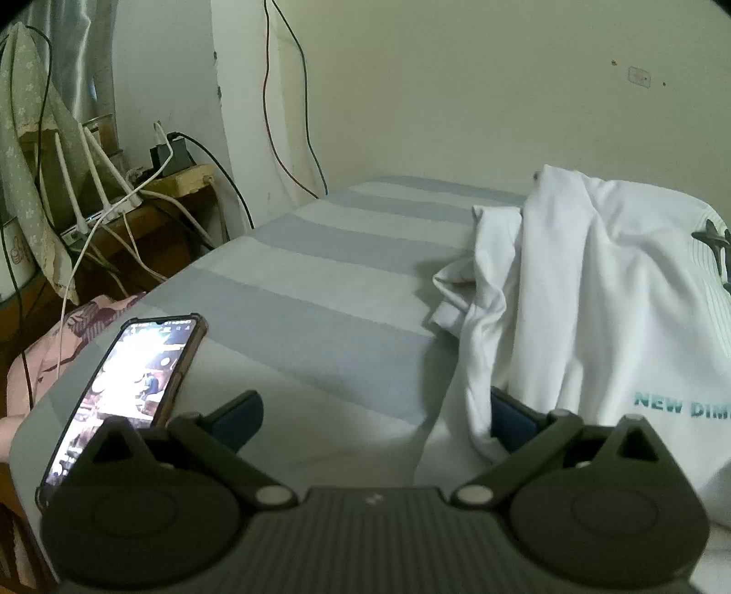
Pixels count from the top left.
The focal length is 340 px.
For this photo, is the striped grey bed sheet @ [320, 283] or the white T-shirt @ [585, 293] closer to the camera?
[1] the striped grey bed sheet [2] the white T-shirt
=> [2] the white T-shirt
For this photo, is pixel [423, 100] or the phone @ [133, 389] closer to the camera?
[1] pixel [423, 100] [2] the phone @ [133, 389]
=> [2] the phone @ [133, 389]
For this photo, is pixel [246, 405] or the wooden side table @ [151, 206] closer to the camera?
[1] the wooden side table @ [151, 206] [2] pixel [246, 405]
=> [2] pixel [246, 405]
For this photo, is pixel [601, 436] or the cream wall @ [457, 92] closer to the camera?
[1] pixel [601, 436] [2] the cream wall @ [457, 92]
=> [1] pixel [601, 436]
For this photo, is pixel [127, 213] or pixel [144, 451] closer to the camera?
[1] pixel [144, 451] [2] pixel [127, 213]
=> [1] pixel [144, 451]
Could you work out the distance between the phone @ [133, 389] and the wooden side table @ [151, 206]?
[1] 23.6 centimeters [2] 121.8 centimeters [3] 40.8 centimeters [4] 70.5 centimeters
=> [3] 40.8 centimeters
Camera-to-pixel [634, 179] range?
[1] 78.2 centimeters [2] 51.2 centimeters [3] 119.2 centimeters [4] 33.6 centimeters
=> [4] 33.6 centimeters
